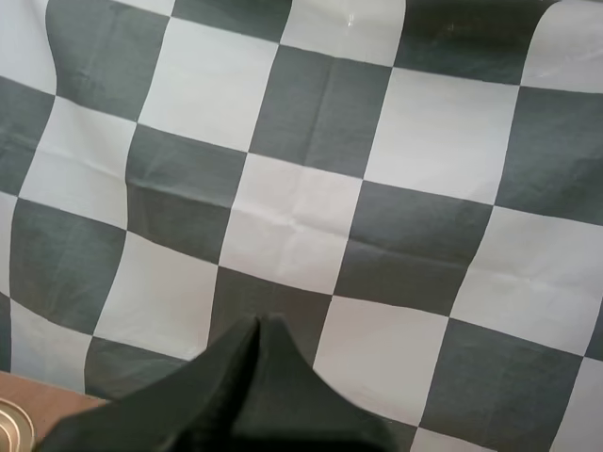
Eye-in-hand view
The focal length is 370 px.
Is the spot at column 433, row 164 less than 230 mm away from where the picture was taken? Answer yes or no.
no
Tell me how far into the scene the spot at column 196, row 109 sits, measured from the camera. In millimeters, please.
Roughly 493 mm.
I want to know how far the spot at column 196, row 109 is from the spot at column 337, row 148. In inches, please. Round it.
Estimated: 8 in.
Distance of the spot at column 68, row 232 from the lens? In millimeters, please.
About 525 mm from the camera.
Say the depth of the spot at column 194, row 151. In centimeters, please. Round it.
Roughly 49 cm.
